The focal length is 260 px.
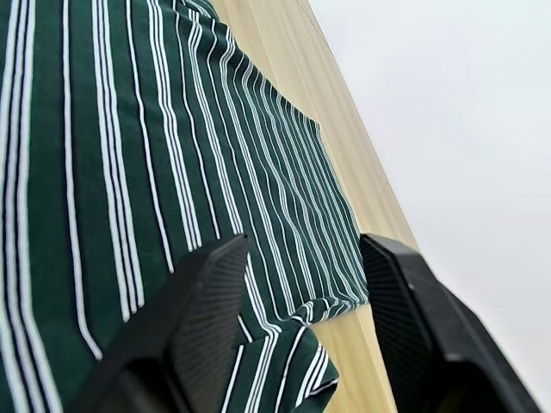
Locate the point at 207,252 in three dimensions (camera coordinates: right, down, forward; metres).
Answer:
(-0.021, 0.009, 0.076)

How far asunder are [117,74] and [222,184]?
3.91 inches

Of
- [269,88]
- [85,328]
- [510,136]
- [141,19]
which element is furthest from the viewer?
[510,136]

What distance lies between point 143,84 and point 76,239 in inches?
4.96

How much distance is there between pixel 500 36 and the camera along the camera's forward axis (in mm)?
564

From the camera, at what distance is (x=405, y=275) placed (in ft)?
0.22

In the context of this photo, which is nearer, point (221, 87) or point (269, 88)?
point (221, 87)

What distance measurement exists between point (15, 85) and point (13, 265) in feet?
0.29

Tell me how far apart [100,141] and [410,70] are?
76.3 cm

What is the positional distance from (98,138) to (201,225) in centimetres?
7.5

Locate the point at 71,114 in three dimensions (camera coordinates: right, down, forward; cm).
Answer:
(-11.1, -5.6, 13.8)

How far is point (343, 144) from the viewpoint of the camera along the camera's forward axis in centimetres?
52.3

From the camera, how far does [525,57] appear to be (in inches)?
21.21

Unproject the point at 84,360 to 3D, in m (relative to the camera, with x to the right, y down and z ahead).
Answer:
(-0.080, 0.057, 0.106)

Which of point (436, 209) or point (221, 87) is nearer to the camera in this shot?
point (221, 87)

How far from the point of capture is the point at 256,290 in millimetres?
195

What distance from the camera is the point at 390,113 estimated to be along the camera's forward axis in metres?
0.70

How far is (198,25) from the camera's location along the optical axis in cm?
26.4

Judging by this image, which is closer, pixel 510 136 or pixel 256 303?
pixel 256 303

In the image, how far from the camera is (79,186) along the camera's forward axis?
12.9 centimetres

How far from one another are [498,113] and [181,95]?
670 millimetres

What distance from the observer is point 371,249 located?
8.4 cm

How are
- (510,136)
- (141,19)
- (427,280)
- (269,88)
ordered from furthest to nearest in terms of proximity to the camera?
1. (510,136)
2. (269,88)
3. (141,19)
4. (427,280)
